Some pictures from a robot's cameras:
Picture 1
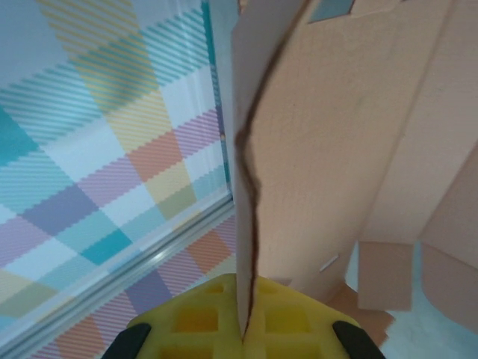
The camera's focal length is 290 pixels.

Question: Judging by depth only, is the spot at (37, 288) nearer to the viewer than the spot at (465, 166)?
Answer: nope

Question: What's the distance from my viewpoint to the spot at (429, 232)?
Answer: The depth at the spot at (429, 232) is 0.17 metres.

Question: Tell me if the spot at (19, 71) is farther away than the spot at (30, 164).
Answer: nope

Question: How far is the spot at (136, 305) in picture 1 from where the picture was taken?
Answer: The spot at (136, 305) in picture 1 lies at roughly 0.69 metres from the camera.

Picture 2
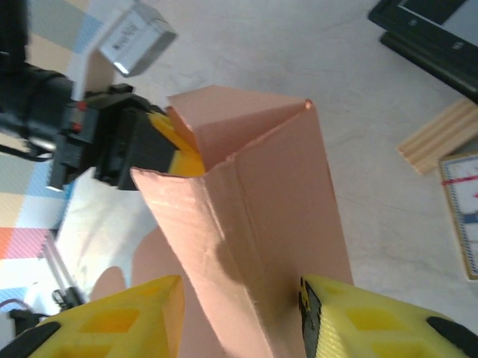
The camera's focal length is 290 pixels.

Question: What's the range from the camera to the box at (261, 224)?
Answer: The depth of the box at (261, 224) is 0.08 metres.

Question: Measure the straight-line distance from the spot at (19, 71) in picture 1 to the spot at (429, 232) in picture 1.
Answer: The distance separating the spot at (19, 71) in picture 1 and the spot at (429, 232) in picture 1 is roughly 0.39 metres.

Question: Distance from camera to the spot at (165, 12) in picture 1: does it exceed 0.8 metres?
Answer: nope

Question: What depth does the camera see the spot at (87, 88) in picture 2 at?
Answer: The spot at (87, 88) in picture 2 has a depth from the camera of 0.20 metres.

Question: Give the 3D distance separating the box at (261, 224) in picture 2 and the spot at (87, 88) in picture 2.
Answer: Measured in 3D, the distance from the box at (261, 224) in picture 2 to the spot at (87, 88) in picture 2 is 0.18 metres.

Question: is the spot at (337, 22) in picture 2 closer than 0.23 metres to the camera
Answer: nope

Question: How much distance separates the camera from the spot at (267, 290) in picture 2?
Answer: The distance between the lens and the spot at (267, 290) in picture 2 is 0.09 metres.

